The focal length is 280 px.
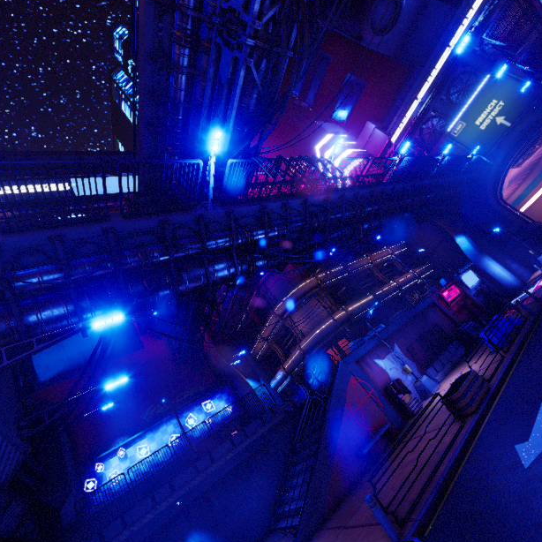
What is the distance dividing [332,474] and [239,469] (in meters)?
7.13

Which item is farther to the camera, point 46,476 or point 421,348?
point 421,348

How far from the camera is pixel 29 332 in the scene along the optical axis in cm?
919

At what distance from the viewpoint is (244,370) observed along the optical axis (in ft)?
117

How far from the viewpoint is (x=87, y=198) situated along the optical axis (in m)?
10.7

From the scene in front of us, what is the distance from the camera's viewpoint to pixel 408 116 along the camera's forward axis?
39.3 m

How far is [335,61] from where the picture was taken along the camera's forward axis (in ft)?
177

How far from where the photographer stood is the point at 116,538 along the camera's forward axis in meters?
14.0

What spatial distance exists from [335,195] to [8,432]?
17.5 m

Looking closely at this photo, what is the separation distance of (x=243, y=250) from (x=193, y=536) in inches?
597

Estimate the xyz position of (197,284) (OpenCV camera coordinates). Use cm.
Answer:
(-329, 61, 1270)

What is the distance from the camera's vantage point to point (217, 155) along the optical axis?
1394cm

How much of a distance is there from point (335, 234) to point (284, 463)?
15348 millimetres

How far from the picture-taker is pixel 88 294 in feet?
32.5

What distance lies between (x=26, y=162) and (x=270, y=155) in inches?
2233

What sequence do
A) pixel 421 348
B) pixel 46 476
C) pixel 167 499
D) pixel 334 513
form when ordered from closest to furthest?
pixel 334 513, pixel 46 476, pixel 167 499, pixel 421 348

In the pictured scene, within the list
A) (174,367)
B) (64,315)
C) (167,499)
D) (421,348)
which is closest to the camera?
(64,315)

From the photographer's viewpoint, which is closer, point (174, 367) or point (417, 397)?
point (417, 397)

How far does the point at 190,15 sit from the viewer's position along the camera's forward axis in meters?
11.4

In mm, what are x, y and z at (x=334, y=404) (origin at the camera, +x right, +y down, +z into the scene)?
(3480, 7249, 15324)

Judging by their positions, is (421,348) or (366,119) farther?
(366,119)

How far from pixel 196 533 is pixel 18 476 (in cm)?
904

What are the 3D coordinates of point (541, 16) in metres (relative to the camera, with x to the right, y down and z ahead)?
(16.74, -15.75, 17.15)
